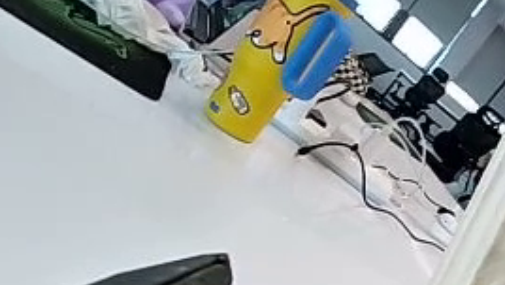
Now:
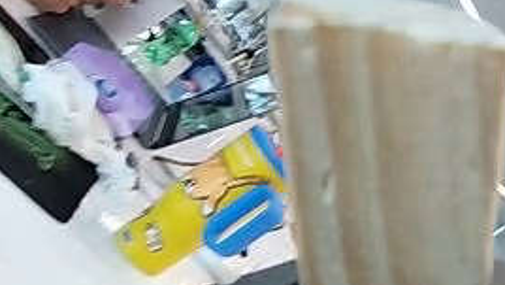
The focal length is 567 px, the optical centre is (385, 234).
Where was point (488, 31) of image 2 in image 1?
moved
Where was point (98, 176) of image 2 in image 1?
[171, 62]
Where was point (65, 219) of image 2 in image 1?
[156, 98]
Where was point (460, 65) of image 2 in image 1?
moved
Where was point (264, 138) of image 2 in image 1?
out of view
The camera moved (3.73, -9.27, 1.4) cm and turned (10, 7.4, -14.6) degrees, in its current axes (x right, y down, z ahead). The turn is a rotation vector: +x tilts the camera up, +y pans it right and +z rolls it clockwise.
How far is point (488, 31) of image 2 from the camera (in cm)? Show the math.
Match in image 1: it moved, so can't triangulate
Estimated depth ≈ 6.5 cm
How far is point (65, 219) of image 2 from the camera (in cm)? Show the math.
Match in image 1: (156, 98)
Lens distortion: small
Corrected for the turn = (156, 98) rotated by (-10, -7.4, 14.6) degrees = (108, 130)
Parallax in y = 130 − 219 = -89 px
Pixels from centre = 130 − 234 = -104 px
Depth = (focal length × move down − pixels from centre × move ahead) ÷ parallax = (567 × (-9.27) − (-104) × 1.4) ÷ (-89) = (-5256.09 − (-145.6)) ÷ (-89) = -5110.49 ÷ (-89) = 57.4 cm
